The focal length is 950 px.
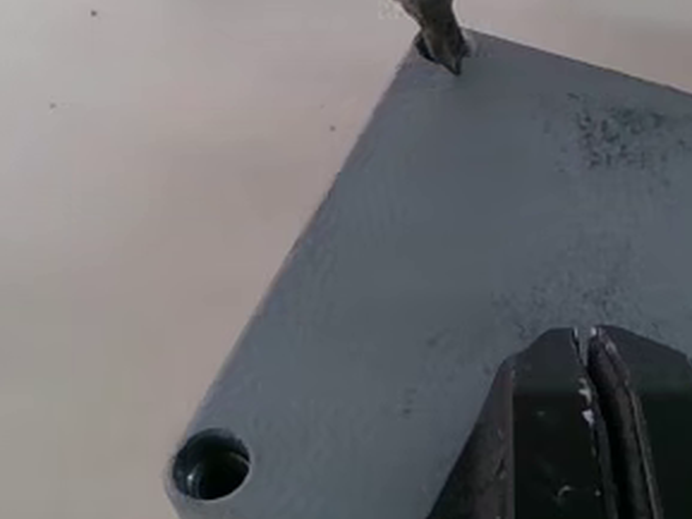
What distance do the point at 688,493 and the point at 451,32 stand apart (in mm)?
71

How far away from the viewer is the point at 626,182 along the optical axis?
0.11 meters

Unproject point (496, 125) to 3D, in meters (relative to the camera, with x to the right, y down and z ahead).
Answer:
(0.019, -0.017, 0.117)

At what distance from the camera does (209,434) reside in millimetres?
96

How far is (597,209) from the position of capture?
4.32 inches

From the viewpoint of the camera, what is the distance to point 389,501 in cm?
8.9

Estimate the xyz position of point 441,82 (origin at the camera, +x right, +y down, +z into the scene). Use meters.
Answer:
(0.013, -0.023, 0.122)

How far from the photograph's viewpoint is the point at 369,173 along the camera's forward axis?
0.12m

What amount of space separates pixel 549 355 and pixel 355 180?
3.4 cm

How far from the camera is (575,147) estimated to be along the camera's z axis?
0.12 metres

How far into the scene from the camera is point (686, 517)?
6.2 centimetres

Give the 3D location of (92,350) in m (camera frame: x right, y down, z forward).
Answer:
(-0.040, 0.015, 0.157)

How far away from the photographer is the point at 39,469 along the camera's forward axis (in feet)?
0.48

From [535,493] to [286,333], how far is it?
41mm

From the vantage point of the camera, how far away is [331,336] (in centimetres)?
10.2
